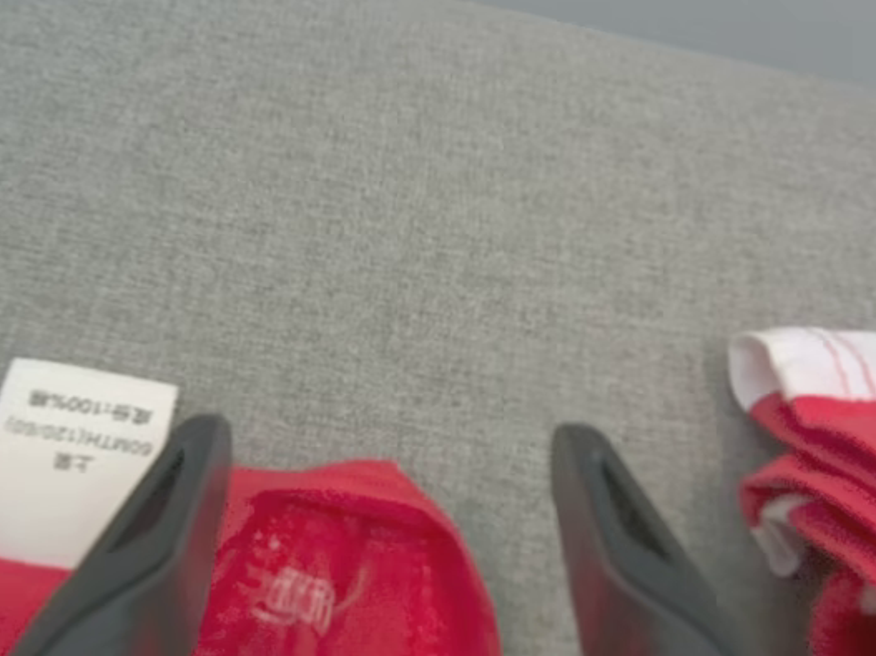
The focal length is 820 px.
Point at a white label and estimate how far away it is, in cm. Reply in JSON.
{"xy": [65, 459], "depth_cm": 12.4}
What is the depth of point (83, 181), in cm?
16.1
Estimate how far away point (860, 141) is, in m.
0.211
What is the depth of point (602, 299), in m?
0.165
